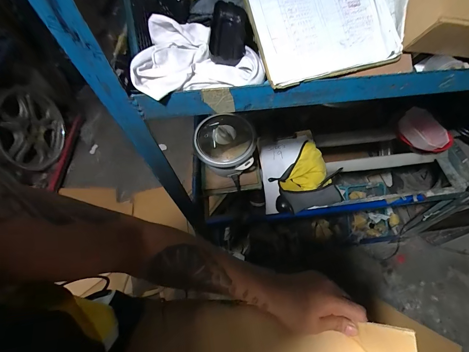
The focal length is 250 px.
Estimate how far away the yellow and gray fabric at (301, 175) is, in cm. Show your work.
Edge pixels: (267, 178), (332, 178)
Actual size: about 23.2 cm
Size in pixels = 332 - 267 = 65 px
Depth = focal length * actual size / size in pixels = 250 * 23.2 / 65 = 89.2 cm
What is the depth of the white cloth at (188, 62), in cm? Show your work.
Edge pixels: (138, 53), (263, 82)
Actual size: about 19.5 cm
Size in pixels = sqrt((263 - 138)^2 + (82 - 53)^2) = 128 px
Depth = focal length * actual size / size in pixels = 250 * 19.5 / 128 = 38.1 cm
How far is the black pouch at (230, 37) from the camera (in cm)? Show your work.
Edge pixels: (231, 2), (225, 65)
Actual size: about 9.9 cm
Size in pixels = sqrt((231 - 225)^2 + (65 - 2)^2) = 63 px
Depth = focal length * actual size / size in pixels = 250 * 9.9 / 63 = 39.3 cm
